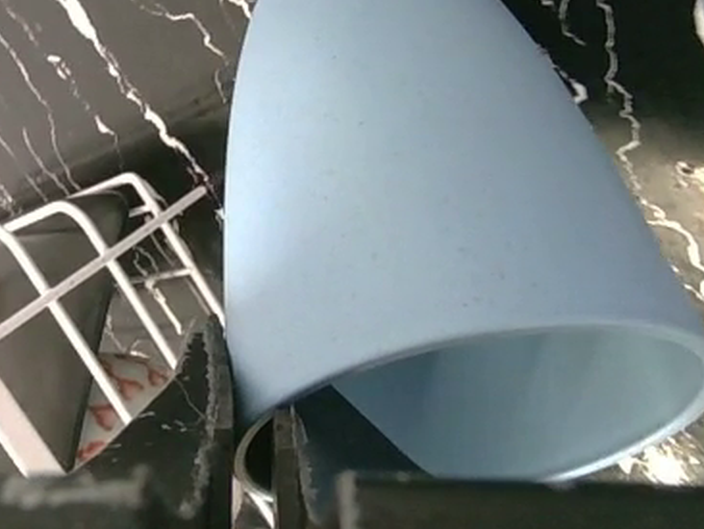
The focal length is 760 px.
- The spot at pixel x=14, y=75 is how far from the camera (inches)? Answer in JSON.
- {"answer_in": 13.3}
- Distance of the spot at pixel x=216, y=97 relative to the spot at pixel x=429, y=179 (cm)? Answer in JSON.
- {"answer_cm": 16.5}
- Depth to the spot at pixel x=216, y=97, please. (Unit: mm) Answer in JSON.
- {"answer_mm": 258}
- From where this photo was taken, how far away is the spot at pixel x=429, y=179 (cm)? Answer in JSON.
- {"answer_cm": 11.0}
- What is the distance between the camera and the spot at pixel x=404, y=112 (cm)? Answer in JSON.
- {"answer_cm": 11.9}
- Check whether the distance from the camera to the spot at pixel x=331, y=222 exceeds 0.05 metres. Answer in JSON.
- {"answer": true}
